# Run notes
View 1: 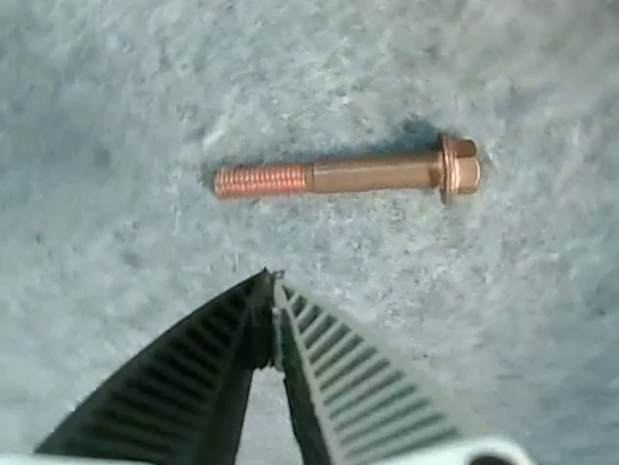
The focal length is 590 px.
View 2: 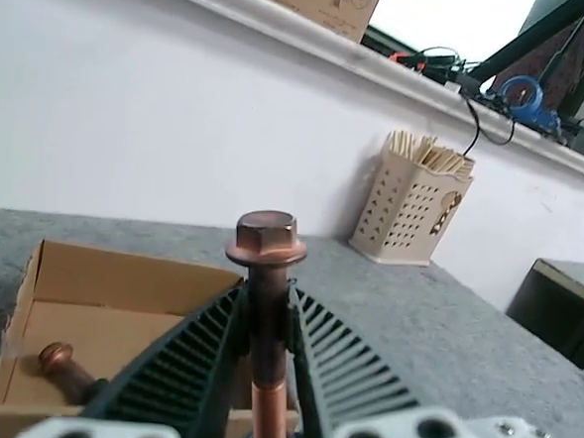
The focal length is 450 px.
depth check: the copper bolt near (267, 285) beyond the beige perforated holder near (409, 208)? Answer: No.
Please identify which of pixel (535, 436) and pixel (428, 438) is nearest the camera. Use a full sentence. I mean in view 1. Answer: Of the two, pixel (535, 436) and pixel (428, 438), the one nearest the camera is pixel (428, 438).
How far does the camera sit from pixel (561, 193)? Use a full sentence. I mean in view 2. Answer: Seen from the camera, pixel (561, 193) lies at a depth of 1010 millimeters.
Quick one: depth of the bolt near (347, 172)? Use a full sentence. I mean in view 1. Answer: The estimated depth of the bolt near (347, 172) from the camera is 171 millimeters.
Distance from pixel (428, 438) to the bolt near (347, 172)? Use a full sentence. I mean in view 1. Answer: The straight-line distance between the bolt near (347, 172) and pixel (428, 438) is 99 millimeters.
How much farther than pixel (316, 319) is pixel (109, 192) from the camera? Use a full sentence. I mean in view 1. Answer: Depth-wise, pixel (109, 192) exceeds pixel (316, 319) by 67 millimeters.
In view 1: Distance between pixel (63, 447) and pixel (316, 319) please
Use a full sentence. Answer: Going straight from pixel (63, 447) to pixel (316, 319) covers 48 millimeters.
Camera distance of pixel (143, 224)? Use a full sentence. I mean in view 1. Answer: From the lens, pixel (143, 224) is about 183 millimeters away.
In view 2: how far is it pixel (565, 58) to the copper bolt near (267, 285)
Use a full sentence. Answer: The Euclidean distance from pixel (565, 58) to the copper bolt near (267, 285) measures 1263 millimeters.
